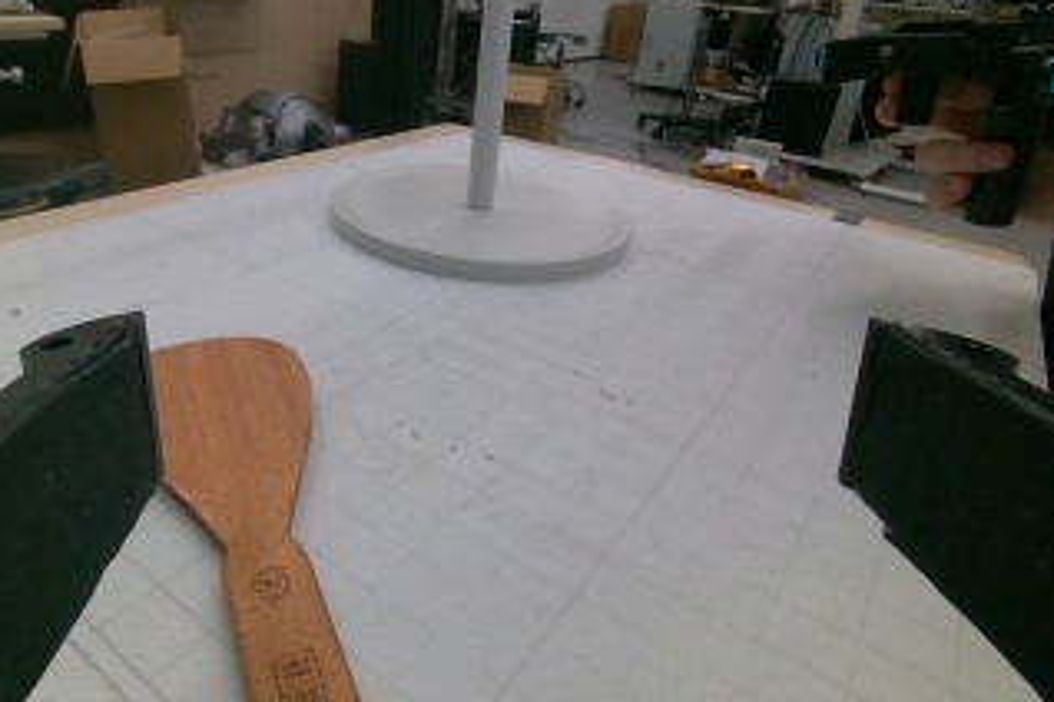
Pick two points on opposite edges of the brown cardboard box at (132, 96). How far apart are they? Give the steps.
Physical size ≈ 26.7 cm
Endpoints: (95, 103), (186, 87)
Apparent size = √((186 − 95)² + (103 − 87)²) = 92 px
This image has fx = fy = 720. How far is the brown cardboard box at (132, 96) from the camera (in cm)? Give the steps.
Distance = focal length × physical size ÷ apparent size = 720 × 26.7 ÷ 92 = 209.0 cm
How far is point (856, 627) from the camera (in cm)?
21.2
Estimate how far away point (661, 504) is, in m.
0.26
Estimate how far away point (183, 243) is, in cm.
44.1
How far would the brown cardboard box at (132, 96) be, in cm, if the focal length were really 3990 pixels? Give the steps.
Distance = focal length × physical size ÷ apparent size = 3990 × 26.7 ÷ 92 = 1158.0 cm
